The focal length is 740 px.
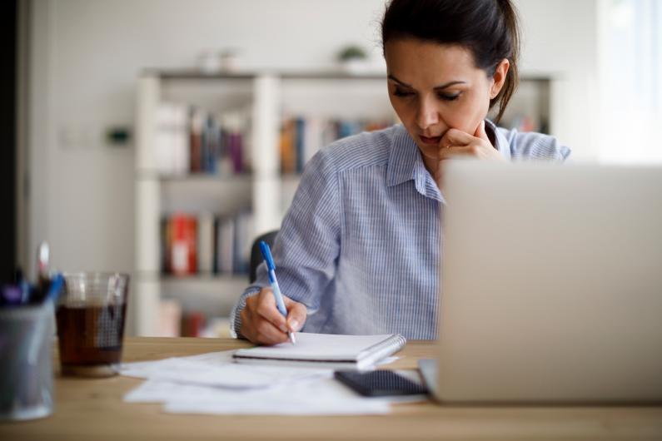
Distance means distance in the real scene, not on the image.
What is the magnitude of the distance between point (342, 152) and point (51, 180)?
322cm

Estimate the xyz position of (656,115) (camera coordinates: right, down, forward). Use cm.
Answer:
(152, -49, 346)

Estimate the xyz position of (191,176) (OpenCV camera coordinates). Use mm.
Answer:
(-780, -244, 4137)

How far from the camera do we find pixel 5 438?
0.67 meters

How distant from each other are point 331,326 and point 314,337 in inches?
17.0

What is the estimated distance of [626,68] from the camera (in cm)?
386

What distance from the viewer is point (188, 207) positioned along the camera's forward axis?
14.3 ft

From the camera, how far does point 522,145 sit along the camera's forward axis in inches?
66.6

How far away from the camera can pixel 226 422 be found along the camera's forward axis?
2.34 feet

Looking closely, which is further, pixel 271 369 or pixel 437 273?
pixel 437 273

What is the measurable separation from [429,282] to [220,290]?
2925 mm

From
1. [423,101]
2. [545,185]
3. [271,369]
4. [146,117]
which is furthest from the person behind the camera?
[146,117]

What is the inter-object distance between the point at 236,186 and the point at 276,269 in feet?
9.55

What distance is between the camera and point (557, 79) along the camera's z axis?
4.08 meters

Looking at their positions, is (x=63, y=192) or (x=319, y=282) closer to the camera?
(x=319, y=282)

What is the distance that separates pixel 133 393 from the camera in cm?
82

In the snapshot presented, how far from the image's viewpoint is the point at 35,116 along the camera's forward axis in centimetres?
433

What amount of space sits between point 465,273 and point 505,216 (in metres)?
0.07

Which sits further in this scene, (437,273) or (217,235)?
(217,235)

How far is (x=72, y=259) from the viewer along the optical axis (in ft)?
14.3

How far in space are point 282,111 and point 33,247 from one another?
5.38ft

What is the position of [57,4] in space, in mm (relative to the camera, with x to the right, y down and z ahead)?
(-1617, -1276, 4383)

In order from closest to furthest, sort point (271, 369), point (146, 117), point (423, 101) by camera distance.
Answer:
point (271, 369)
point (423, 101)
point (146, 117)
